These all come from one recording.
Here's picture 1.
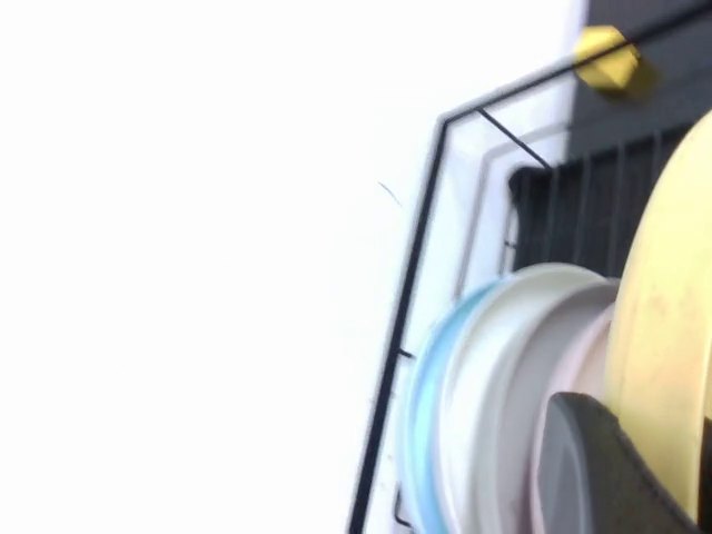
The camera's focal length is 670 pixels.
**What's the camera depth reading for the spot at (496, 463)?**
Around 30.9 centimeters

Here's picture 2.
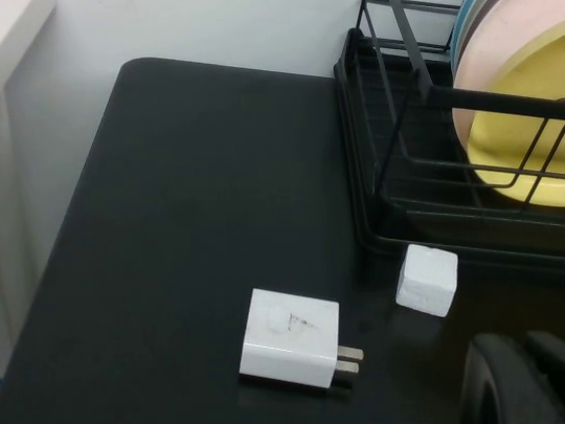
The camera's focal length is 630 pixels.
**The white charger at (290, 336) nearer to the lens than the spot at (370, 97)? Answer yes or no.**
Yes

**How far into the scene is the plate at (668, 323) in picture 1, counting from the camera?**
Around 11.5 centimeters

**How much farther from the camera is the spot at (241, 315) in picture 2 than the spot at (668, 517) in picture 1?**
33.1 centimeters

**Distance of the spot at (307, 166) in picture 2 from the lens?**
Around 55.3 centimeters

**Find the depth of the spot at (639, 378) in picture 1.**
Around 11.3 centimeters

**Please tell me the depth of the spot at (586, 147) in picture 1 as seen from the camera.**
Around 62.8 centimeters

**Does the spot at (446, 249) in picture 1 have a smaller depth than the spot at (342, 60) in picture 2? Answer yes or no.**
Yes

